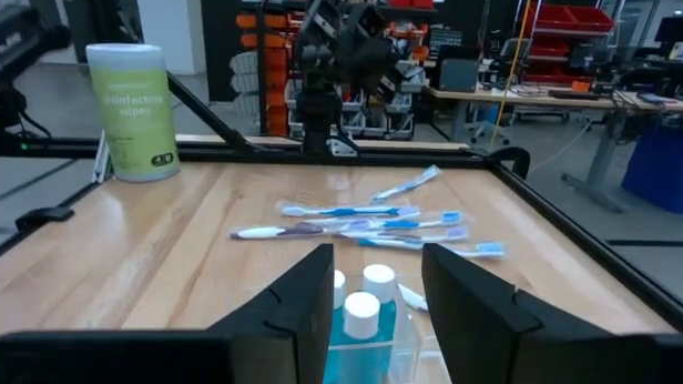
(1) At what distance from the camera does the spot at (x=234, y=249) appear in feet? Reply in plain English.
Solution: Measured from the camera, the spot at (x=234, y=249) is 1.4 feet away.
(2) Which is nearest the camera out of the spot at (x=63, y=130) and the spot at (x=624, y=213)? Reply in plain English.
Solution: Of the spot at (x=63, y=130) and the spot at (x=624, y=213), nearest the camera position is the spot at (x=624, y=213).
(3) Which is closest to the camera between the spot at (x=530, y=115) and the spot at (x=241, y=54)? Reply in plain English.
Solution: Weighing the spot at (x=530, y=115) against the spot at (x=241, y=54) for camera distance, the nearer is the spot at (x=241, y=54).
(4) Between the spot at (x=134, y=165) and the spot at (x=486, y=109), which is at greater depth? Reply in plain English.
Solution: Between the spot at (x=134, y=165) and the spot at (x=486, y=109), the greater distance from the camera belongs to the spot at (x=486, y=109).
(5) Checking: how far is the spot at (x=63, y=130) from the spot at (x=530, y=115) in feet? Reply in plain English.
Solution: As the crow flies, the spot at (x=63, y=130) to the spot at (x=530, y=115) is 17.7 feet.
